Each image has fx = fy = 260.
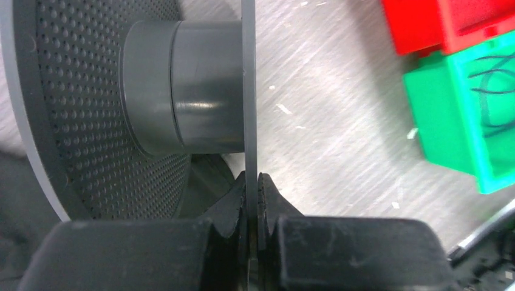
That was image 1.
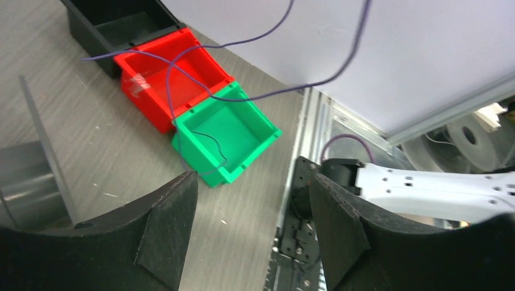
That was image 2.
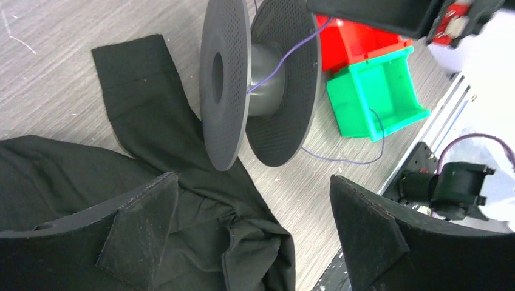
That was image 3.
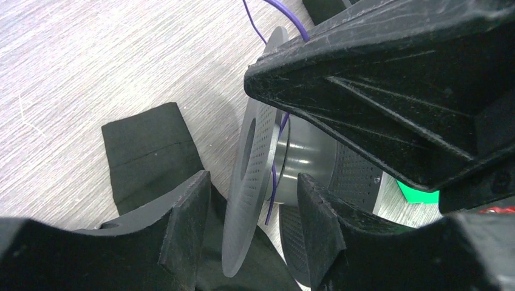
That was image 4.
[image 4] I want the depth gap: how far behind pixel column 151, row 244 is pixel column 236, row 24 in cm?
31.1
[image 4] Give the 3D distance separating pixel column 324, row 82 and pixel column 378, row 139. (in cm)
3.2
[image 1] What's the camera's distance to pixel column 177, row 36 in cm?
14.0
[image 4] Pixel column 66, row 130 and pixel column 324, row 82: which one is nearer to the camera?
pixel column 324, row 82
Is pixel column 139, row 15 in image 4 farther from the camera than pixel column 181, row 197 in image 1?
Yes
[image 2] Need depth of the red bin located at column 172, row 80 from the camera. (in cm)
47.9
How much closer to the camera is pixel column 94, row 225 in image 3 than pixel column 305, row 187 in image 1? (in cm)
21.5
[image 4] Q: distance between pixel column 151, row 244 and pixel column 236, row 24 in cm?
37.0
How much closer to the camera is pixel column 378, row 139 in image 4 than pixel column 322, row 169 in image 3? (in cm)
35.3
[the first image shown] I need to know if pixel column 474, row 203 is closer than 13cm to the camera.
No
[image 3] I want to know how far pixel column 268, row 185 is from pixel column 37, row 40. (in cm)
35.1
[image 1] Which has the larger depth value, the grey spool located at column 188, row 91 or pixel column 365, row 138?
pixel column 365, row 138
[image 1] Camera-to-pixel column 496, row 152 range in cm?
25.2
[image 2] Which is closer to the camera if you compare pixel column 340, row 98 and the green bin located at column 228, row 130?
green bin located at column 228, row 130
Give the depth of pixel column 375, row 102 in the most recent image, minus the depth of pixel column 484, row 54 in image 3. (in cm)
-45.9
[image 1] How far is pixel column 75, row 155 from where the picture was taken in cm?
10.6
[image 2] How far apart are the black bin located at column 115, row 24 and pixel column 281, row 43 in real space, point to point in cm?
32.8
